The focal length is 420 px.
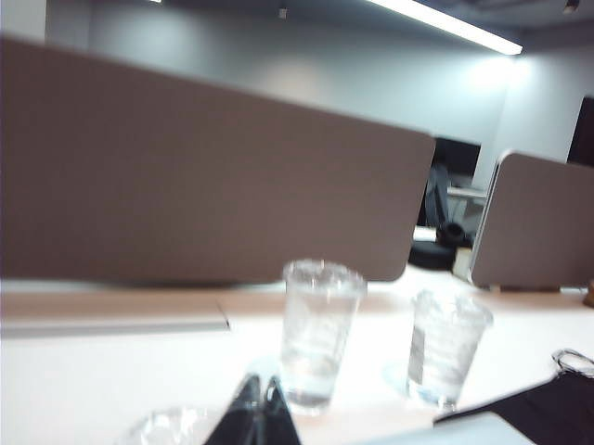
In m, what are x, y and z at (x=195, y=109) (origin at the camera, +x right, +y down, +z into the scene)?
(-0.167, -0.174, 0.643)

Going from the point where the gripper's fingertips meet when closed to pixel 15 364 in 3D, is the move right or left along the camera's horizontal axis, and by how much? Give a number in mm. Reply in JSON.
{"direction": "left", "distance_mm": 305}

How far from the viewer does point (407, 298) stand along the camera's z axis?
90.3cm

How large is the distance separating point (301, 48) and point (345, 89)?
63.6 centimetres

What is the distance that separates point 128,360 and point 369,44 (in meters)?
4.624

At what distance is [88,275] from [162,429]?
490 mm

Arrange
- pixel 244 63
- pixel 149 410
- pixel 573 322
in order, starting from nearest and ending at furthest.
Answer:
pixel 149 410 < pixel 573 322 < pixel 244 63

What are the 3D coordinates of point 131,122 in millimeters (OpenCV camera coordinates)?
(-252, -147, 615)

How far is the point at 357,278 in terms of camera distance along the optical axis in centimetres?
48.3

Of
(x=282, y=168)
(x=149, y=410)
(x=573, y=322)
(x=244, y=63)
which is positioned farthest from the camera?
(x=244, y=63)

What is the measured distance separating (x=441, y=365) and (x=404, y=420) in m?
0.076

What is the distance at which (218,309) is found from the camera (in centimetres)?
68.1

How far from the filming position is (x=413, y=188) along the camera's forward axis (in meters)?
0.853

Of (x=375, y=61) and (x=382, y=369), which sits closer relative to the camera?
(x=382, y=369)

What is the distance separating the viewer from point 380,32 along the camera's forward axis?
14.810 ft

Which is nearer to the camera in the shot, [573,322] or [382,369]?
[382,369]

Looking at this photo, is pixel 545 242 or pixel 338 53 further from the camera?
pixel 338 53

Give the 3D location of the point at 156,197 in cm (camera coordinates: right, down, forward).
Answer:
(-23.2, -4.0, 66.0)

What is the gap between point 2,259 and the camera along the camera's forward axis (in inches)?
23.85

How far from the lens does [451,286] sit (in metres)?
1.050

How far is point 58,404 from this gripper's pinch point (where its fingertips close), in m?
0.415

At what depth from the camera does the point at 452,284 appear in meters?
1.071

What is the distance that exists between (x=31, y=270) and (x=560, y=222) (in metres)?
1.129

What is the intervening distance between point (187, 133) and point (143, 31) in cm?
418.2

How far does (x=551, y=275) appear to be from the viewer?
43.66 inches

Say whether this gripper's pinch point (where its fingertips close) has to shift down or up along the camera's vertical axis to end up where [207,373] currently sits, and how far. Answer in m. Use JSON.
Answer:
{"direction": "down", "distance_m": 0.141}

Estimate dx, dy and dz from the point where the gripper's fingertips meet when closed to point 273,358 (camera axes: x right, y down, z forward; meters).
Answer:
(-0.033, 0.142, 0.468)
